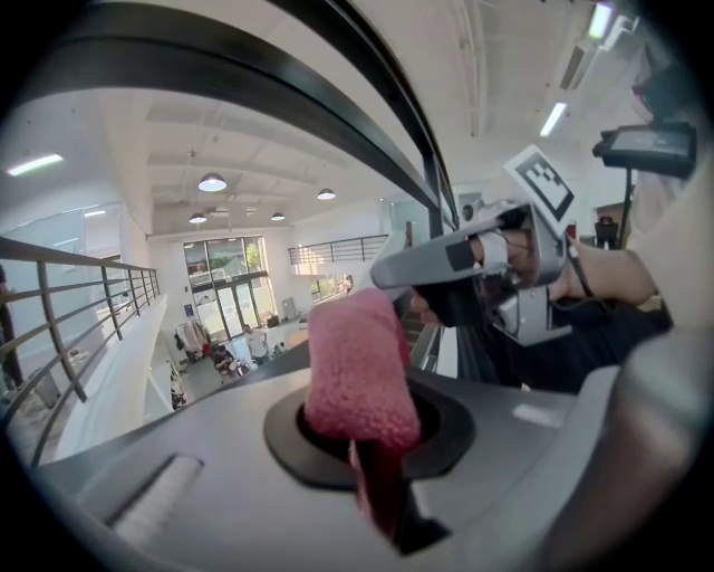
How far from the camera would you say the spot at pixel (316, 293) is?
Approximately 25.9 feet
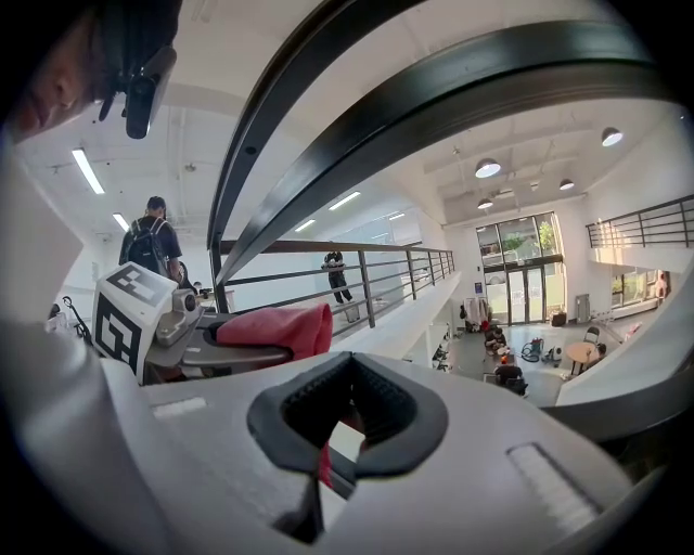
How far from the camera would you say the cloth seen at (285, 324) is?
Approximately 0.5 feet
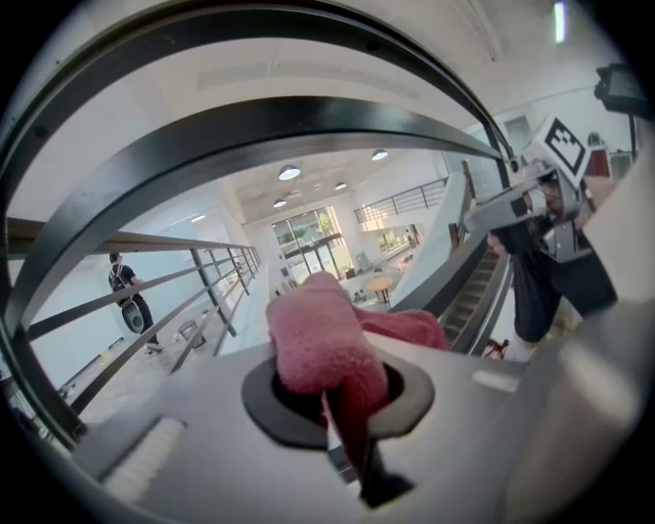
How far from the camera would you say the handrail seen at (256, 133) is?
Approximately 0.2 feet
